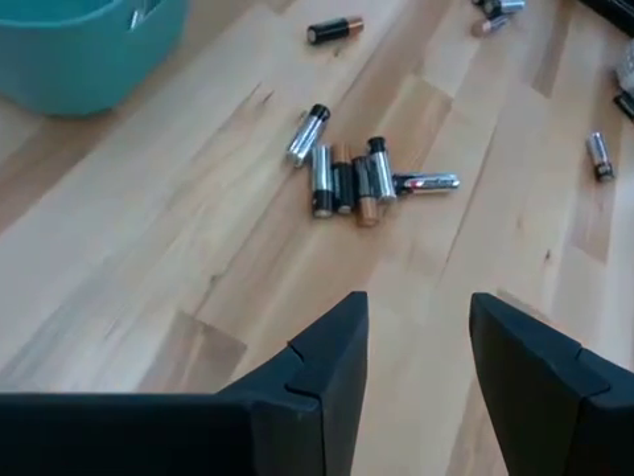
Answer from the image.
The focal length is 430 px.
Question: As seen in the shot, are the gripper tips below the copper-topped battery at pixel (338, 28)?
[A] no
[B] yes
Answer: [B] yes

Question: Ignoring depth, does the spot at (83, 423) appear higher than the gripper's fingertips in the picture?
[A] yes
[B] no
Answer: [B] no

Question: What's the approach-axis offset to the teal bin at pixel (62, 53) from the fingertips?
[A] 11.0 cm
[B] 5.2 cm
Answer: [A] 11.0 cm

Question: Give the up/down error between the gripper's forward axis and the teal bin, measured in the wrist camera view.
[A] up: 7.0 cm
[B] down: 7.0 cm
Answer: [A] up: 7.0 cm

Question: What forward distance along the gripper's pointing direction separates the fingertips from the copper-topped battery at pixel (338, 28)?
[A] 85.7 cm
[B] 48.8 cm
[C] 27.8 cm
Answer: [C] 27.8 cm

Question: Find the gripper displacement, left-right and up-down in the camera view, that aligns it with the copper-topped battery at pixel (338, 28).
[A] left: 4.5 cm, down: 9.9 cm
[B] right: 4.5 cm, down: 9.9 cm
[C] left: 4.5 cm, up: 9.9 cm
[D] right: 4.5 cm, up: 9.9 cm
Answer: [C] left: 4.5 cm, up: 9.9 cm

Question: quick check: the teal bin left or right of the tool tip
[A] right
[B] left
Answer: [B] left

